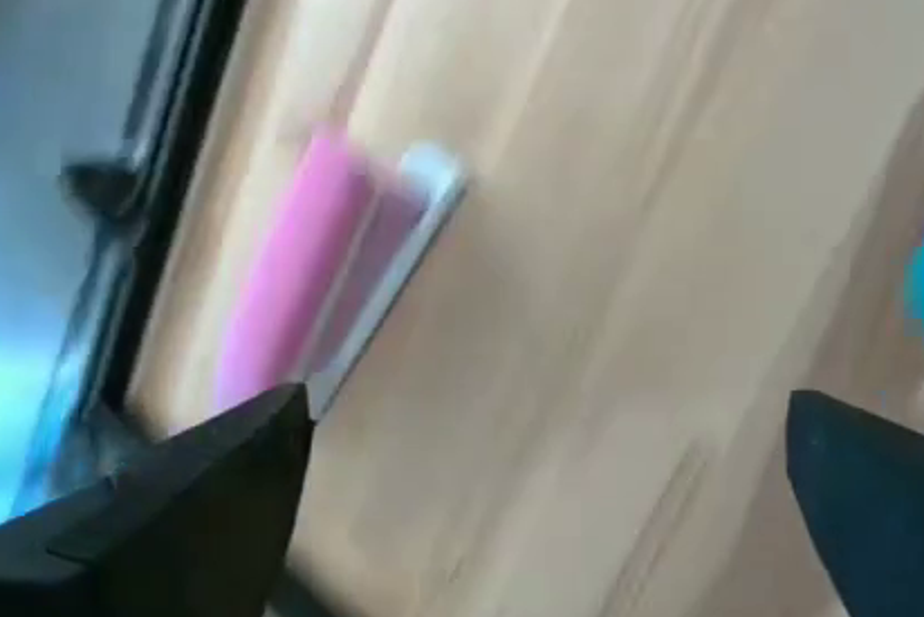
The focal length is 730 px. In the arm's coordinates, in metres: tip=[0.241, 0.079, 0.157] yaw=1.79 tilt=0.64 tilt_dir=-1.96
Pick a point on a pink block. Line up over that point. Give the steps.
Pink block: pixel (290, 270)
Going straight down, the gripper lands at: (783, 348)
Error right in the image: about -0.166 m
Error up in the image: about 0.030 m
Image right, in the arm's axes = (cos(yaw), sin(yaw)) = (cos(1.79), sin(1.79)) = (-0.217, 0.976)
Image up, in the arm's axes = (-sin(yaw), cos(yaw)) = (-0.976, -0.217)
Move = error right * image right + error up * image up = -0.166 * (-0.217, 0.976) + 0.030 * (-0.976, -0.217) = (0.007, -0.169) m
Goal = tip + move = (0.241, 0.079) + (0.007, -0.169) = (0.248, -0.090) m
Distance to move = sqrt(0.007^2 + (-0.169)^2) = 0.169 m
Lined up before the move (within 0.02 m)? 0.169 >= 0.02, so no
